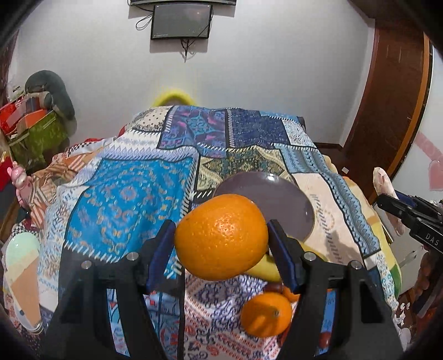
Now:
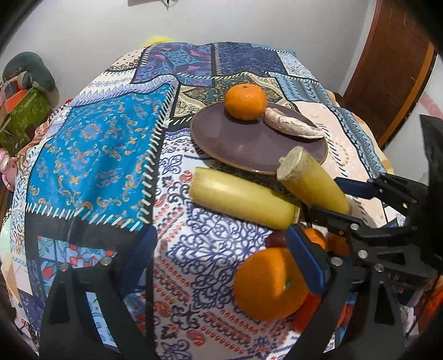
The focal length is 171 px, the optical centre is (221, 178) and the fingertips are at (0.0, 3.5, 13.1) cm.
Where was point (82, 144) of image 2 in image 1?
[122, 204]
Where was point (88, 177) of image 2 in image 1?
[130, 234]
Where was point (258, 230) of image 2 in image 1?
[258, 281]
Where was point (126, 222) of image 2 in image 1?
[163, 271]
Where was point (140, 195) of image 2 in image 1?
[173, 253]
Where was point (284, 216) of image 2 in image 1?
[276, 273]
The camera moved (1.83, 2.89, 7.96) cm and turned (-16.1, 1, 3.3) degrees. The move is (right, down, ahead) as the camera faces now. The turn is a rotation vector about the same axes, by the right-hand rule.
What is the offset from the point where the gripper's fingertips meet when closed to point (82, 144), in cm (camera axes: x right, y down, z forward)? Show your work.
Match in image 1: (122, 204)
Lens distortion: too large to triangulate
Depth ≈ 17.0 cm
Right of the camera ≈ -18.8 cm
Down from the camera ≈ -4.7 cm
From the fingertips = (right, down, depth) - fingertips = (-18.8, -4.7, 17.0) - (0.0, 3.5, 13.1) = (-18.8, -8.2, 3.9) cm
Between the fingers? no
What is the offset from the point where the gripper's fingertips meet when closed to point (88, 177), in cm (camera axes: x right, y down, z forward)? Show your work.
Match in image 1: (130, 234)
Lens distortion: too large to triangulate
Depth ≈ 15.1 cm
Right of the camera ≈ -15.2 cm
Down from the camera ≈ -0.1 cm
From the fingertips = (right, down, depth) - fingertips = (-15.2, -0.1, 15.1) - (0.0, 3.5, 13.1) = (-15.2, -3.6, 2.0) cm
Between the fingers? no
